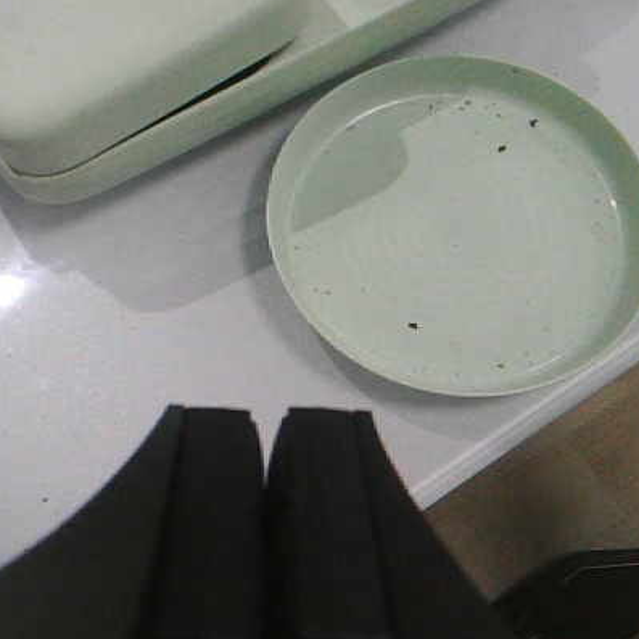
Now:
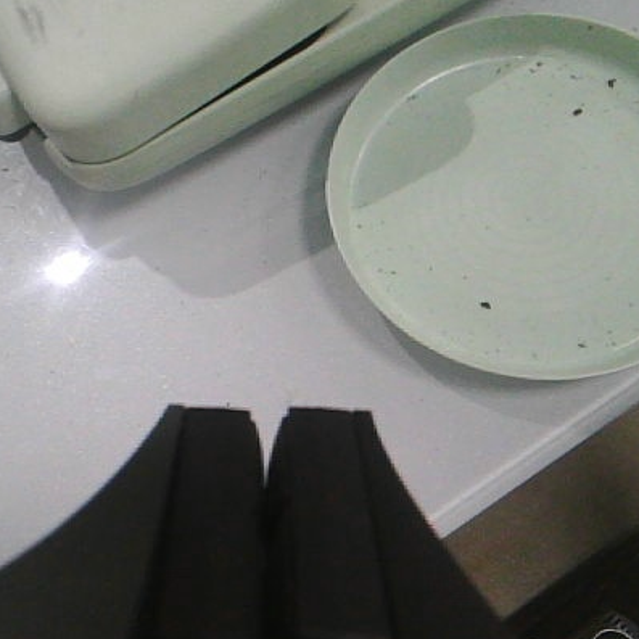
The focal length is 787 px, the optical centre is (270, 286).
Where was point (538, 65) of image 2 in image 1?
[467, 103]
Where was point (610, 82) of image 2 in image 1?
[532, 122]
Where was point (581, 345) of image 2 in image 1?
[501, 365]
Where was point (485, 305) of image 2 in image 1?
[413, 325]
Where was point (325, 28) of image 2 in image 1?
[269, 58]
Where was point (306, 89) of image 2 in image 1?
[249, 115]
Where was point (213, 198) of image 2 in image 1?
[156, 216]
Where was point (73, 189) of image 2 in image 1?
[17, 201]
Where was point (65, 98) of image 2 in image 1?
[13, 112]
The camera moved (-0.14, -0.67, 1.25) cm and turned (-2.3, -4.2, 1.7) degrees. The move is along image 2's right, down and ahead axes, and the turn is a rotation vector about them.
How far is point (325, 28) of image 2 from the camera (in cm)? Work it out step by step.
Same point in image 1: (269, 58)
Lens distortion: small
With the camera's turn undone = (269, 58) rotated by (2.3, 4.2, -1.7) degrees = (320, 22)
Parallax in y = 22 - 28 = -6 px, too small to triangulate
Depth by eye ~ 35.2 cm
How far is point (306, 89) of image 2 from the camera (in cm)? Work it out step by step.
Same point in image 1: (249, 115)
Lens distortion: small
With the camera's turn undone = (249, 115) rotated by (2.3, 4.2, -1.7) degrees = (301, 81)
Parallax in y = 81 - 89 = -8 px, too small to triangulate
Depth by eye ~ 37.7 cm
